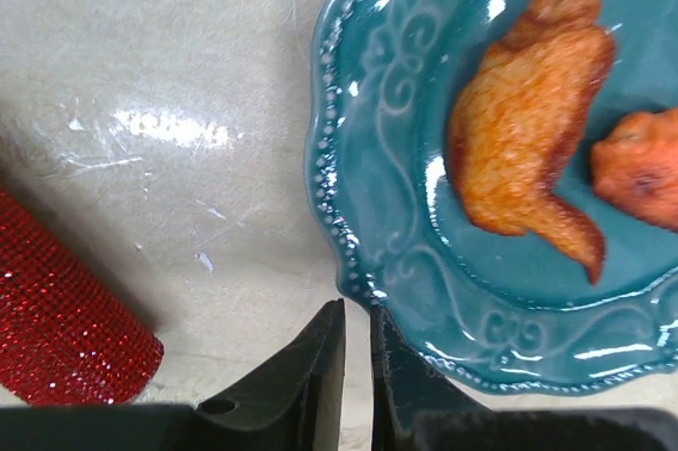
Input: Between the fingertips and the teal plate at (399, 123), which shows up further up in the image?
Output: In the image, the teal plate at (399, 123) appears further up.
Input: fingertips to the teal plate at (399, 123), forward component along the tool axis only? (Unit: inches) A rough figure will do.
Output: 2 inches more.
